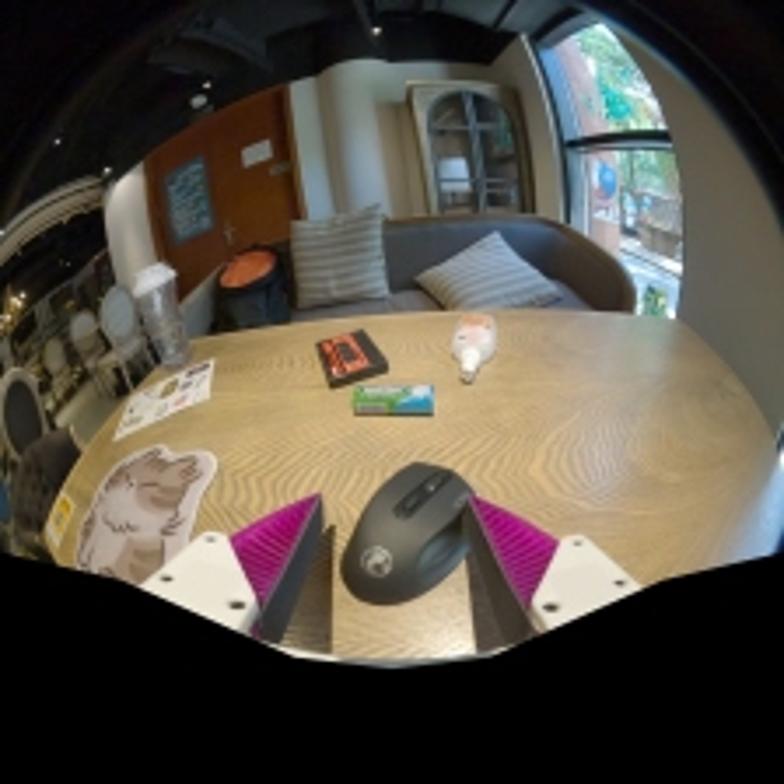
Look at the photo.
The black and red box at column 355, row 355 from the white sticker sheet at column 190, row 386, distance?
around 30.1 centimetres

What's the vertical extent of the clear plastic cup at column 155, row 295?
around 20.3 centimetres

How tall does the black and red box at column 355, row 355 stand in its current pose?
around 1.7 centimetres

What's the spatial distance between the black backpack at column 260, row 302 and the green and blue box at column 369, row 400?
around 106.2 centimetres

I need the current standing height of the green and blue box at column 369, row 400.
around 2.2 centimetres

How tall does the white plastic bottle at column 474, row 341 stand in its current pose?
around 2.4 centimetres

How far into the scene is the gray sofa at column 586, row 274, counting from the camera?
around 100.2 centimetres

